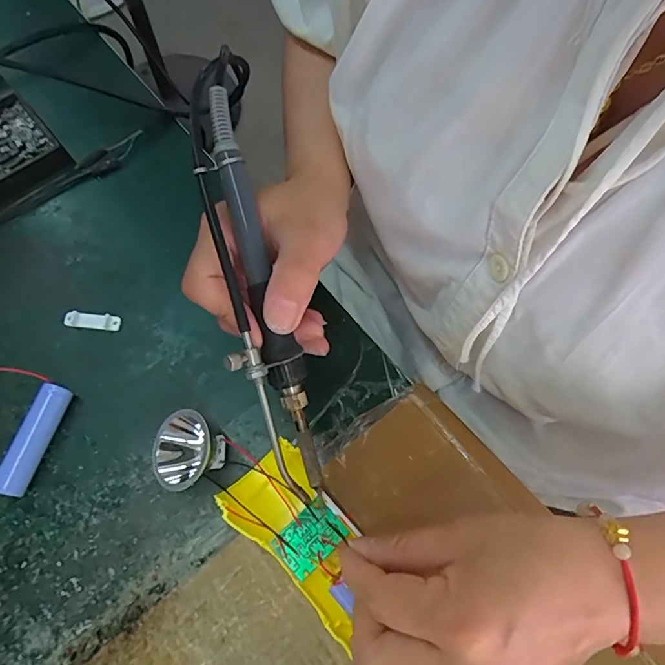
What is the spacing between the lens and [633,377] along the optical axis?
21.6cm

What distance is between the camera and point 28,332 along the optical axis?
31.5cm

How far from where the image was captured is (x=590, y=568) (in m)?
0.186

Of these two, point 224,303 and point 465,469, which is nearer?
point 224,303

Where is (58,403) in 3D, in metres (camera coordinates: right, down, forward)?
(-0.164, 0.042, 0.289)

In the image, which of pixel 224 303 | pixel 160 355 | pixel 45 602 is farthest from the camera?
pixel 160 355

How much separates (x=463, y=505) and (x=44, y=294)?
11.88 inches

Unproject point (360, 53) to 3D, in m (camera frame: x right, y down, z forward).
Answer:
(0.014, -0.140, 0.243)

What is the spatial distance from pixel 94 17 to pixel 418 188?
4.255 feet

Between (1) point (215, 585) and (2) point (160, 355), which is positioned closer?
(1) point (215, 585)

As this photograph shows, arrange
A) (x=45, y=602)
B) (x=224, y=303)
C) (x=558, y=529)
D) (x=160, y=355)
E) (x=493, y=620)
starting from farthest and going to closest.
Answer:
(x=160, y=355)
(x=45, y=602)
(x=224, y=303)
(x=558, y=529)
(x=493, y=620)

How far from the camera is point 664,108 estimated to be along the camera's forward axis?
158 millimetres

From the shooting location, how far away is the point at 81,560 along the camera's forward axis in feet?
0.884

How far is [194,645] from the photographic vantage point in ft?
0.825

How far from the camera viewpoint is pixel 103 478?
28.7 centimetres

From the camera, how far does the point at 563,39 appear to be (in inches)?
7.01

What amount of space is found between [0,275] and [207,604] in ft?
0.825

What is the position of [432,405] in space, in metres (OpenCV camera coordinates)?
(0.063, 0.046, 0.306)

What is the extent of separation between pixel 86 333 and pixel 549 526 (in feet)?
0.948

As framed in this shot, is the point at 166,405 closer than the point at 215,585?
No

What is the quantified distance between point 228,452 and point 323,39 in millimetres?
265

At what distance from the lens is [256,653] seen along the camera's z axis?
0.251 metres

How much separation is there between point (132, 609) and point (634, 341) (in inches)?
11.12
